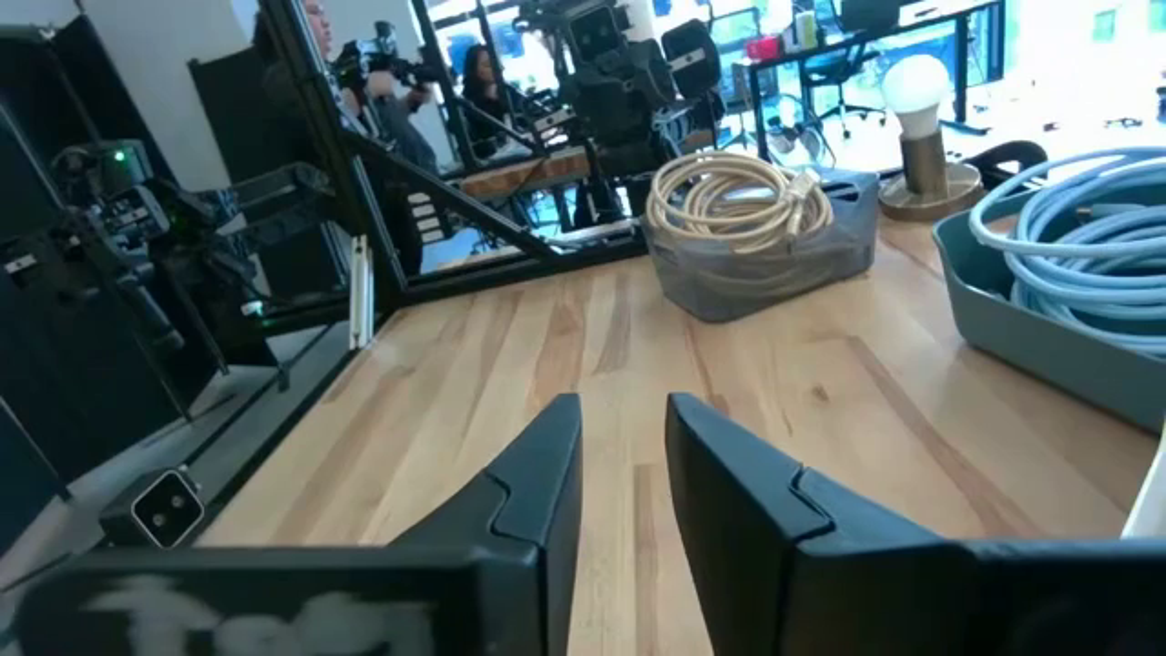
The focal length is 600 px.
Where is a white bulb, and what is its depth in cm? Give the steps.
Pixel: (917, 81)
Endpoints: (903, 61), (938, 130)
Size in pixels = √((938 − 903)² + (130 − 61)²) = 77 px
Real size ≈ 7.6 cm
Depth = focal length × real size ÷ size in pixels = 600 × 7.6 ÷ 77 = 59.2 cm
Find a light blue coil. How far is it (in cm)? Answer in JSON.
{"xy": [1066, 285], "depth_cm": 33.3}
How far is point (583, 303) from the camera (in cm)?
65.6
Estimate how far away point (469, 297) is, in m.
0.772
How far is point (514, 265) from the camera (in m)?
0.785
